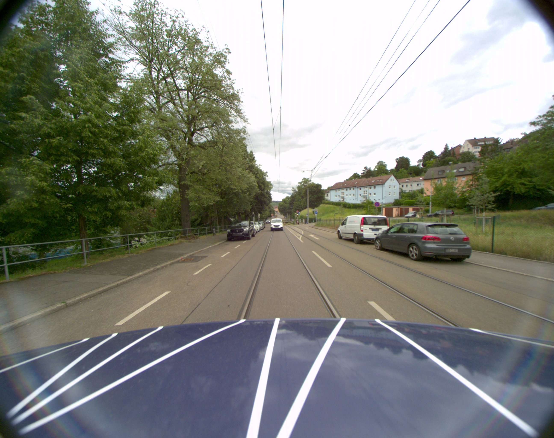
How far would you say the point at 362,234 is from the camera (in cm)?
1177

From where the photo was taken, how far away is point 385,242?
9.09 m

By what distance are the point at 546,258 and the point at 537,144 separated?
3209 cm

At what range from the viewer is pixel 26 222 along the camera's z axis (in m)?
5.55

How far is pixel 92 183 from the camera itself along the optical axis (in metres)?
7.24

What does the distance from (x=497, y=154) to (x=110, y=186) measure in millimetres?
61636

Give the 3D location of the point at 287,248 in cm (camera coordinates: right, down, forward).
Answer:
(57, 160, 1151)

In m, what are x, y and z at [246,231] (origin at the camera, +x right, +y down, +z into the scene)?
(-2.64, 0.90, 16.20)

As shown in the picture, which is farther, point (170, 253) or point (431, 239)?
point (170, 253)

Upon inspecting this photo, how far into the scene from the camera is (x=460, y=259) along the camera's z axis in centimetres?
644

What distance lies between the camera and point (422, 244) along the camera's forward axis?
6930mm

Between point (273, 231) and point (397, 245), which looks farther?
point (273, 231)

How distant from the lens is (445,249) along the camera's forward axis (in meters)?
6.58

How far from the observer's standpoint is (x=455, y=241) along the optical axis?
259 inches

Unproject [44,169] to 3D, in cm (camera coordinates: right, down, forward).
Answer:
(-666, -148, 553)

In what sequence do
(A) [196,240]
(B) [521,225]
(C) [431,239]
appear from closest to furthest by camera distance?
(C) [431,239] < (A) [196,240] < (B) [521,225]

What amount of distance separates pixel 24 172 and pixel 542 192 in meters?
60.5

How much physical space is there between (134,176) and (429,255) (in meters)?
11.9

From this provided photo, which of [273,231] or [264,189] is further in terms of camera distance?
[264,189]

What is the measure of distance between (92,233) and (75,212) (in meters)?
1.08

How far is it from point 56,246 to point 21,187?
323 cm

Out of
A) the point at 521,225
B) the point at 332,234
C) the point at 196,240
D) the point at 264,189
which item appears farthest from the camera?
the point at 264,189

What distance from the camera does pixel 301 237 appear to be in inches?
721
